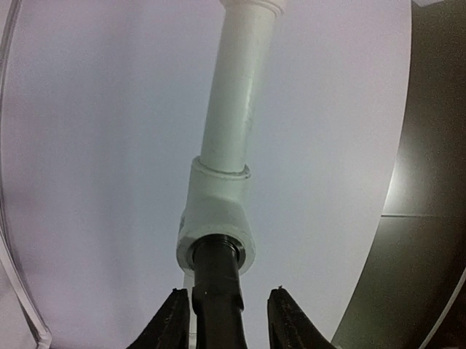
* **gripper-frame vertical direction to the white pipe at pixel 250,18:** up
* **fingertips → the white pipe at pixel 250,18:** 123 mm
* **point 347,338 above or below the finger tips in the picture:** below
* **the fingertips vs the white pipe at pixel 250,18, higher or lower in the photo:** lower
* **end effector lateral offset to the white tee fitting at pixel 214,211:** 8 mm to the left
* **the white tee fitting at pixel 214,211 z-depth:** 118 mm
